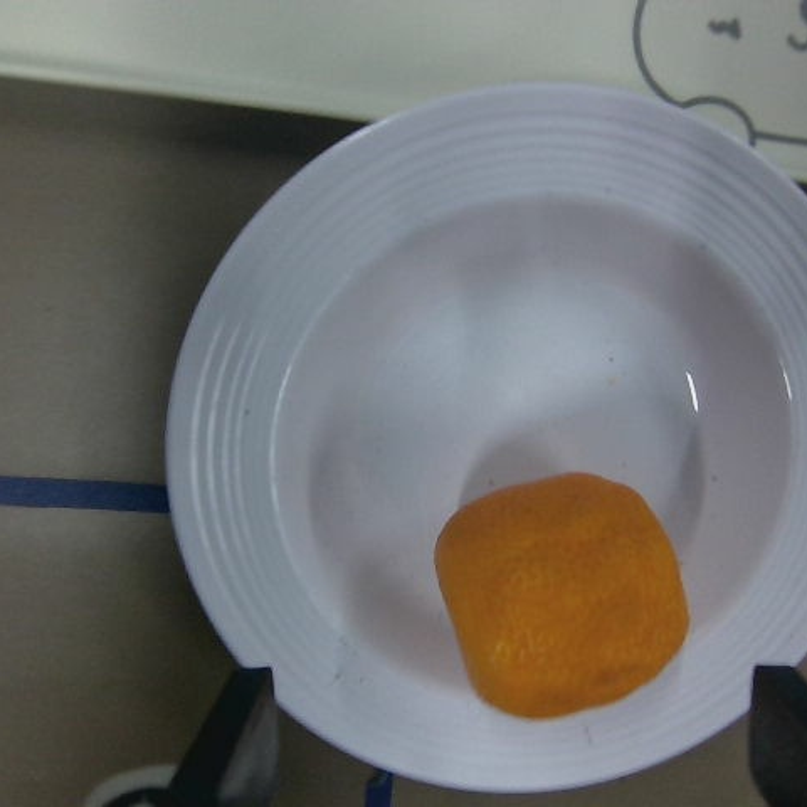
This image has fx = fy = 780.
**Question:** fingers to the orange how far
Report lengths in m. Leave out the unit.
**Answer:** 0.08

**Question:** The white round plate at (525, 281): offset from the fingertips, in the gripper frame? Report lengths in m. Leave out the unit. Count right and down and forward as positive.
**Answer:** (0.02, -0.09, 0.12)

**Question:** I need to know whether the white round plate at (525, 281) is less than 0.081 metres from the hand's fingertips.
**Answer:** no

